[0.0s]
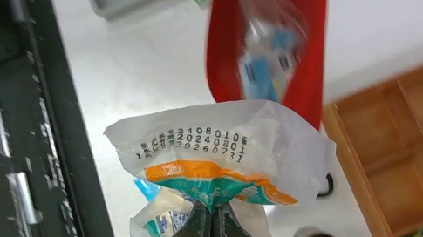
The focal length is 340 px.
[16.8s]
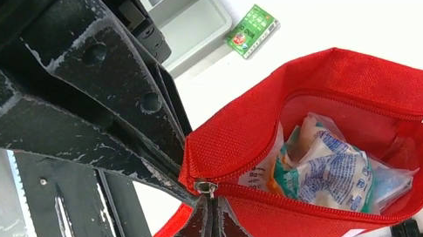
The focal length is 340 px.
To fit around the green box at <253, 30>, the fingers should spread 3.8 cm.
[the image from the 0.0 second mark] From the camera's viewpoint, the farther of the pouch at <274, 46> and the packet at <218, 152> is the pouch.
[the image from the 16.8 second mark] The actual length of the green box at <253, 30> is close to 5.9 cm.
